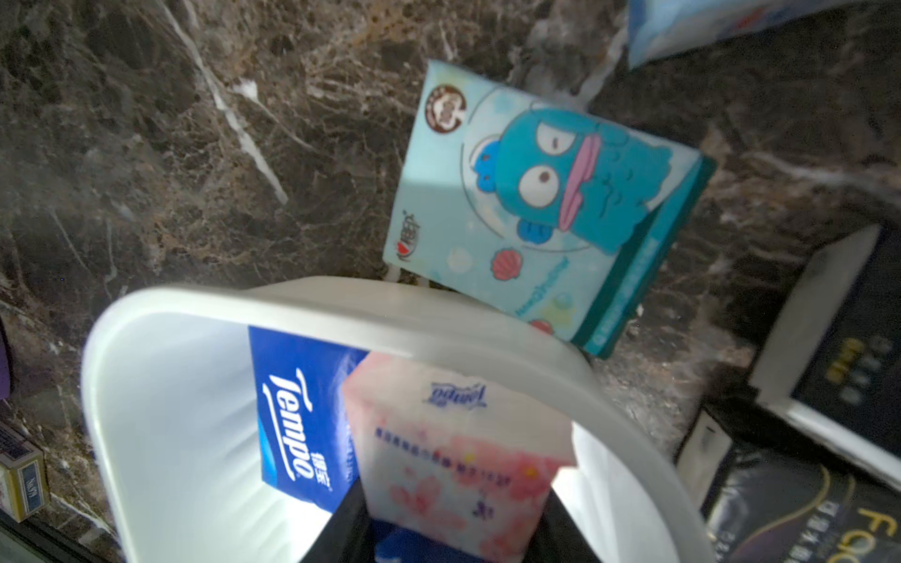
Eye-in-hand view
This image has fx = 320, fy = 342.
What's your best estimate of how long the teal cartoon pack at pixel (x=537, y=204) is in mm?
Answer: 70 millimetres.
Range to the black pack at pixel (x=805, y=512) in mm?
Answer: Approximately 88 millimetres.
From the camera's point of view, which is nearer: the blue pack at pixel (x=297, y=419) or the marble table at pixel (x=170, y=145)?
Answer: Looks like the blue pack.
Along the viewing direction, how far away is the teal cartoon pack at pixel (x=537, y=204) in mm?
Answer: It's roughly 80 millimetres from the lens.
